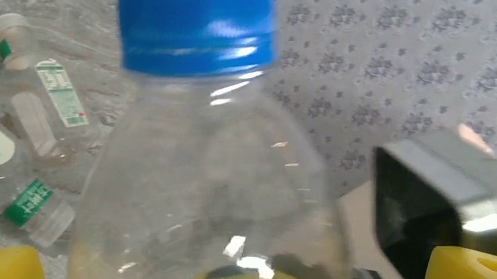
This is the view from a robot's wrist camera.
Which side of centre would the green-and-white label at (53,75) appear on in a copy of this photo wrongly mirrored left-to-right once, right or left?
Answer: right
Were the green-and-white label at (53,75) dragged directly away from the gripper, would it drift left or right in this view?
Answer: left
